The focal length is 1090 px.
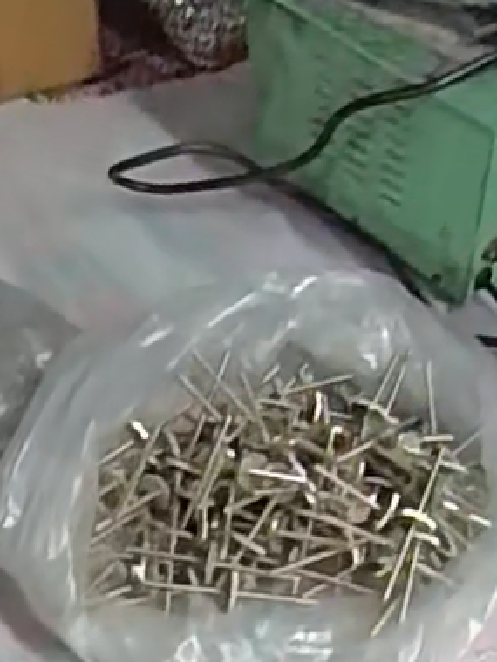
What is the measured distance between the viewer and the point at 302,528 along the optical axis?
1.283 ft

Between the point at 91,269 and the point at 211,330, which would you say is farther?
the point at 91,269

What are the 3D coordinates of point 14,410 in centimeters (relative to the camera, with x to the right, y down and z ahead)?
(-9.1, 3.1, 43.3)

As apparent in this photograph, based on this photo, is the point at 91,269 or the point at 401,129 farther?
the point at 91,269

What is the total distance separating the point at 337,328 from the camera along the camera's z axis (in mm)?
444

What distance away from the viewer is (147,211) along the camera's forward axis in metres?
0.557

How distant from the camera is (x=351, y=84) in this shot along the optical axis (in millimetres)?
495

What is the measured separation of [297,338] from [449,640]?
0.468 feet

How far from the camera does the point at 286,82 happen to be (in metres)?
0.536

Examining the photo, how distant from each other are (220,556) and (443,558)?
0.081 metres

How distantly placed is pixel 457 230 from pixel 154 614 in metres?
0.222

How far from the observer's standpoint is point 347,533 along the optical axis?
1.247ft

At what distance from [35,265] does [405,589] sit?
0.272 m

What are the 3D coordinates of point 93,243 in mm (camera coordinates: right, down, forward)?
(-76, -43, 559)

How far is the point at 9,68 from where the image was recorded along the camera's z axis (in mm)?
613

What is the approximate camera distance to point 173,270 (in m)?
0.550

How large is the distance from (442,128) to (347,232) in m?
0.092

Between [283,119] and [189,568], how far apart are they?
25.0 centimetres

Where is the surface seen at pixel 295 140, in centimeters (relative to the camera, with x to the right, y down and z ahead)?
(2.3, -9.1, 54.3)

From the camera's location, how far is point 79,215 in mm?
562
